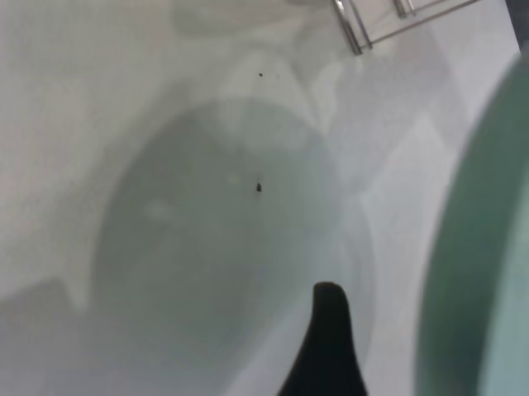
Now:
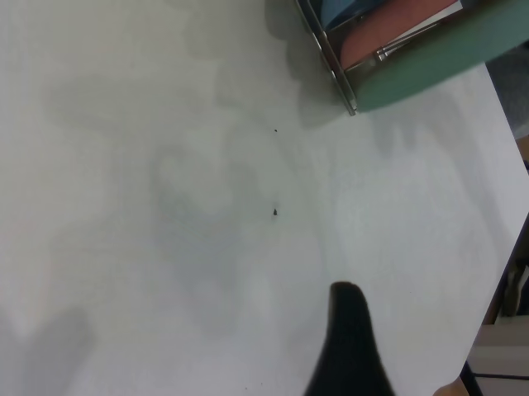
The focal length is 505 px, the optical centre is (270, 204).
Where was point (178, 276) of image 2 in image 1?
[123, 285]
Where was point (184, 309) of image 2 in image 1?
[132, 331]
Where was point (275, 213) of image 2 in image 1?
[259, 188]
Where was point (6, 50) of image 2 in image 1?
out of view
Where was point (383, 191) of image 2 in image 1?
[393, 151]
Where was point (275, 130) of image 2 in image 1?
[261, 71]
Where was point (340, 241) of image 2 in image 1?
[343, 217]
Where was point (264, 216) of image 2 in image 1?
[244, 193]
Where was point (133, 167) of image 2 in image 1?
[47, 124]
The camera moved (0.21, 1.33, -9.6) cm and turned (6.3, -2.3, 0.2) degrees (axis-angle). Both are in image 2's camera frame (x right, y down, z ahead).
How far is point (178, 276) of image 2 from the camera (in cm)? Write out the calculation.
Match in image 1: (123, 285)
Lens distortion: small
Corrected for the turn = (123, 285) rotated by (-6.3, 2.3, -0.2) degrees = (142, 342)
Disparity in y = 342 - 276 = 66 px
Pixels from centre = 342 - 204 = 138 px
Depth = (focal length * move down - pixels from centre * move ahead) / disparity = (505 * 1.33 - 138 * (-9.6)) / 66 = (671.65 - (-1324.8)) / 66 = 1996.45 / 66 = 30.2 cm
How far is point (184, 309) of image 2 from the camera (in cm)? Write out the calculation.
Match in image 1: (132, 331)
Lens distortion: small
Corrected for the turn = (132, 331) rotated by (-6.3, 2.3, -0.2) degrees = (150, 391)
Disparity in y = 391 - 309 = 82 px
Pixels from centre = 391 - 204 = 187 px
Depth = (focal length * move down - pixels from centre * move ahead) / disparity = (505 * 1.33 - 187 * (-9.6)) / 82 = (671.65 - (-1795.2)) / 82 = 2466.85 / 82 = 30.1 cm
